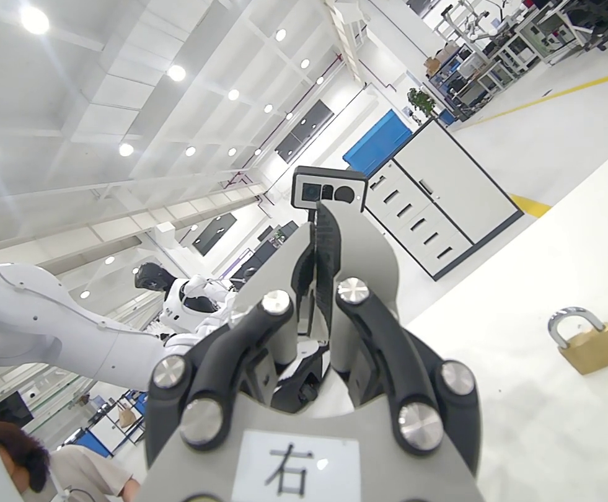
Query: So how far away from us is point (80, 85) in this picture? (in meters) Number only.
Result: 3.36
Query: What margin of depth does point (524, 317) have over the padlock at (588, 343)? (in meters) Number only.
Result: 0.12
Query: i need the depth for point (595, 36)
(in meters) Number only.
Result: 3.04
